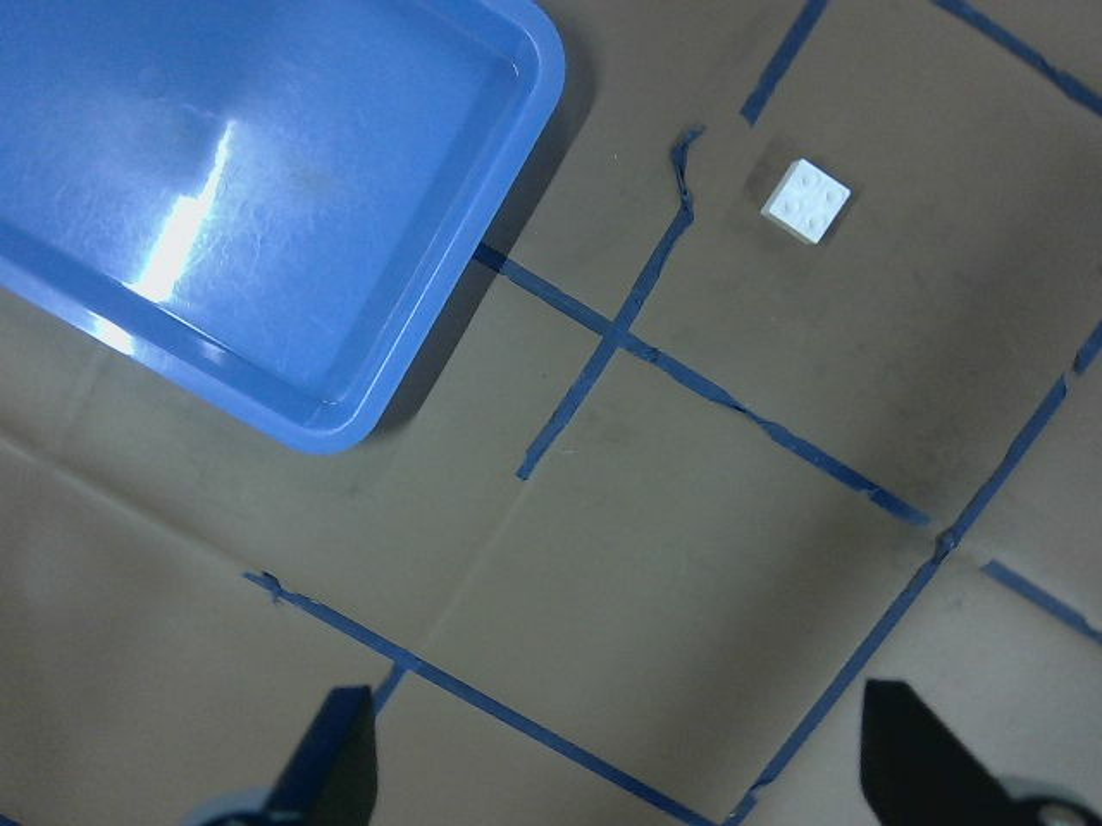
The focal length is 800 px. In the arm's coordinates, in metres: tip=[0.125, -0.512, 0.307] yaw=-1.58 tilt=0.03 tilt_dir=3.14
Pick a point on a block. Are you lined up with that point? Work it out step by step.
Block: pixel (810, 198)
Where the gripper would land: (576, 437)
Error right in the picture ≈ 0.126 m
Error up in the picture ≈ 0.130 m
Picture right, in the arm's axes = (cos(yaw), sin(yaw)) = (cos(-1.58), sin(-1.58)) = (-0.009, -1.000)
Picture up, in the arm's axes = (-sin(yaw), cos(yaw)) = (1.000, -0.009)
Move = error right · picture right + error up · picture up = 0.126 · (-0.009, -1.000) + 0.130 · (1.000, -0.009) = (0.129, -0.127) m
Target = tip + move = (0.125, -0.512) + (0.129, -0.127) = (0.254, -0.639) m
Length of the move = √(0.129² + (-0.127)²) = 0.181 m
Lined up (within 0.02 m)? 0.181 ≥ 0.02, so no
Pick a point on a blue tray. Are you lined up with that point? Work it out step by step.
Blue tray: pixel (253, 190)
Where the gripper would land: (576, 437)
Error right in the picture ≈ -0.174 m
Error up in the picture ≈ 0.144 m
Picture right, in the arm's axes = (cos(yaw), sin(yaw)) = (cos(-1.58), sin(-1.58)) = (-0.009, -1.000)
Picture up, in the arm's axes = (-sin(yaw), cos(yaw)) = (1.000, -0.009)
Move = error right · picture right + error up · picture up = -0.174 · (-0.009, -1.000) + 0.144 · (1.000, -0.009) = (0.146, 0.173) m
Target = tip + move = (0.125, -0.512) + (0.146, 0.173) = (0.271, -0.339) m
Length of the move = √(0.146² + 0.173²) = 0.226 m
Lined up (within 0.02 m)? 0.226 ≥ 0.02, so no
